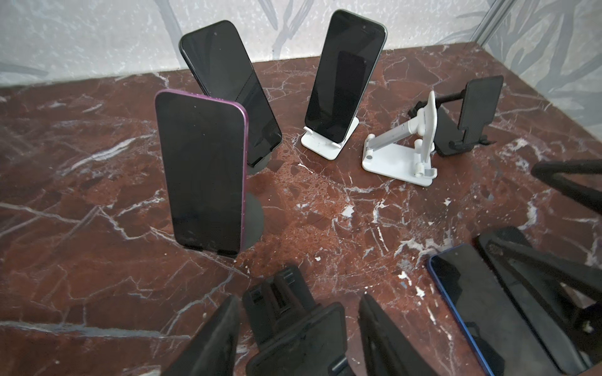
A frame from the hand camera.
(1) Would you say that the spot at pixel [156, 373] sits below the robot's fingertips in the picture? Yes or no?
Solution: yes
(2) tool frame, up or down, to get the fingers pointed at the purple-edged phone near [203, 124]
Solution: up
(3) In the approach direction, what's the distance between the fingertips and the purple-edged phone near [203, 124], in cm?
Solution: 10.3 cm
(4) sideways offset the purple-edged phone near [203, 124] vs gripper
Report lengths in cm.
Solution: left 7.4 cm
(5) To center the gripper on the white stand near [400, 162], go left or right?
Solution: right
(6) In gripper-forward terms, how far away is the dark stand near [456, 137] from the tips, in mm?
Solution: 280 mm
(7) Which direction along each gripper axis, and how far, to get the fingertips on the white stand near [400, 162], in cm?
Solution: right 16.3 cm / down 3.3 cm / forward 26.0 cm
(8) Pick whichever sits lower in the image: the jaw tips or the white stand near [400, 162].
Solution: the jaw tips
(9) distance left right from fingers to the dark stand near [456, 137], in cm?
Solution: right 25.8 cm
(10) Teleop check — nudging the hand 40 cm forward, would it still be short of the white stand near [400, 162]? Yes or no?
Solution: no
